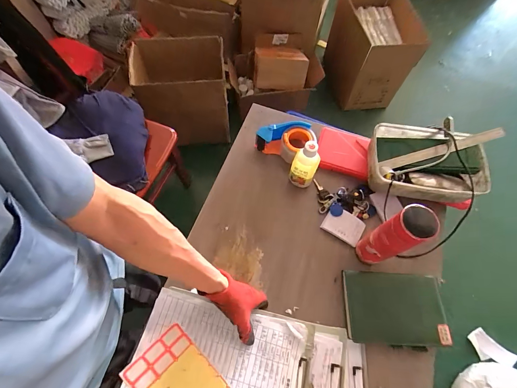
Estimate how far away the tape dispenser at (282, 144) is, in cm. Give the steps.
Endpoints: (255, 141), (317, 141)
Actual size: about 17.1 cm
Apparent size = 317 - 255 = 62 px
Focal length: about 270 px
Depth = focal length * actual size / apparent size = 270 * 17.1 / 62 = 74.5 cm
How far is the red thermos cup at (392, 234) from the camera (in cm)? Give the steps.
Endpoints: (356, 254), (436, 214)
Actual size: about 17.8 cm
Apparent size = sqrt((436 - 356)^2 + (254 - 214)^2) = 89 px
Depth = focal length * actual size / apparent size = 270 * 17.8 / 89 = 54.0 cm
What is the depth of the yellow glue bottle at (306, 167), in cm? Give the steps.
Endpoints: (314, 141), (295, 186)
Actual size: about 11.8 cm
Apparent size = sqrt((314 - 295)^2 + (186 - 141)^2) = 49 px
Depth = focal length * actual size / apparent size = 270 * 11.8 / 49 = 65.0 cm
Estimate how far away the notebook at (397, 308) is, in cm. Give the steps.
Endpoints: (344, 308), (445, 313)
Actual size: about 21.6 cm
Apparent size = sqrt((445 - 344)^2 + (313 - 308)^2) = 101 px
Depth = focal length * actual size / apparent size = 270 * 21.6 / 101 = 57.7 cm
